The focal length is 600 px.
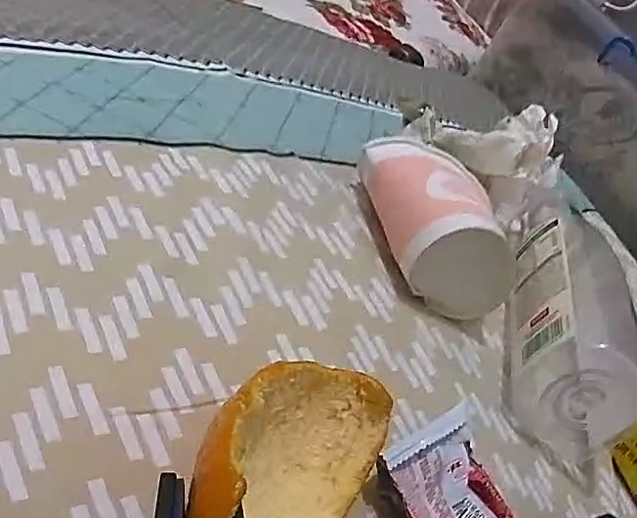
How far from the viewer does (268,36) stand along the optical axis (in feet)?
1.51

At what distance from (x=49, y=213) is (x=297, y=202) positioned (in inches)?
4.85

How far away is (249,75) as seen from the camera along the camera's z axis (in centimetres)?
37.1

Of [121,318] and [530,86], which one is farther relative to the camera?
[530,86]

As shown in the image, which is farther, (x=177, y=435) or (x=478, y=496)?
(x=478, y=496)

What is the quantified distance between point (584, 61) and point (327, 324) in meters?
0.66

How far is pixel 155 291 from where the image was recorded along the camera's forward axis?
194 mm

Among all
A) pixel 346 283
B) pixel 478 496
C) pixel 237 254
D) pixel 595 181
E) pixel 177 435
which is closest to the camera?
pixel 177 435

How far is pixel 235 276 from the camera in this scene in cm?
22.1

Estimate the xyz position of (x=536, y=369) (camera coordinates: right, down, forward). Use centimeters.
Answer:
(10.0, 4.6, 25.5)

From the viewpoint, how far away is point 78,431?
0.475 ft

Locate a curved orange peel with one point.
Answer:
(301, 456)

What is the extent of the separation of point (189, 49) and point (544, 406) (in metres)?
0.29

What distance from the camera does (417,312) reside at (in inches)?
10.79

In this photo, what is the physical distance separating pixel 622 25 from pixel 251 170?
0.70 meters

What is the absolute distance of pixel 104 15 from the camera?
1.125 ft

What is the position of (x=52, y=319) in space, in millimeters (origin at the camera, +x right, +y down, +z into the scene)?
(-78, 17, 164)

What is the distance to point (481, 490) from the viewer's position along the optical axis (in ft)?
0.67
